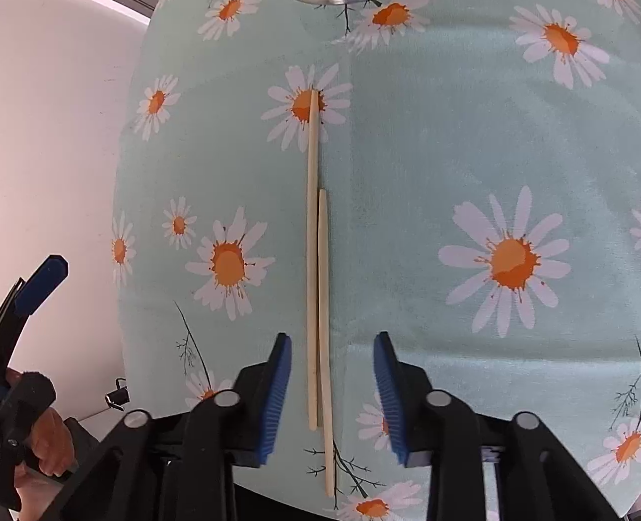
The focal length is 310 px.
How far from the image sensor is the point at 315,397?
160mm

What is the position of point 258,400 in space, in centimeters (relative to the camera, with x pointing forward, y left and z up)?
(8.0, 1.8, -4.0)

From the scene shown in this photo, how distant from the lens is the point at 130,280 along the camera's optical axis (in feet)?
0.74

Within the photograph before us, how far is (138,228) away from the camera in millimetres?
217

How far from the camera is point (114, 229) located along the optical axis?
0.23 meters

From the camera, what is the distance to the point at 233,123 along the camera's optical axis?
0.569 feet

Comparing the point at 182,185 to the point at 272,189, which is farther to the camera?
the point at 182,185

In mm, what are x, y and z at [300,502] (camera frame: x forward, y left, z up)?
(175, 16, -181)

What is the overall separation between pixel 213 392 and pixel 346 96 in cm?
20.8

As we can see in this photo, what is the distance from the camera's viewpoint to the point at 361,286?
148 mm

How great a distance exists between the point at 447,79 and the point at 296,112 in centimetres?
8.3

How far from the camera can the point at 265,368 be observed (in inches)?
3.74

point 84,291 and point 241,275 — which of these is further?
point 84,291

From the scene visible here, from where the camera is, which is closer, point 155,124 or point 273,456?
point 273,456

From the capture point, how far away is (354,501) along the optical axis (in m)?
0.16

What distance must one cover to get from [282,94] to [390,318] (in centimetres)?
13.8

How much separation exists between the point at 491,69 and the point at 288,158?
0.12m

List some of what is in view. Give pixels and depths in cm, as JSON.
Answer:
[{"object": "daisy tablecloth", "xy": [431, 161], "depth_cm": 13.1}]
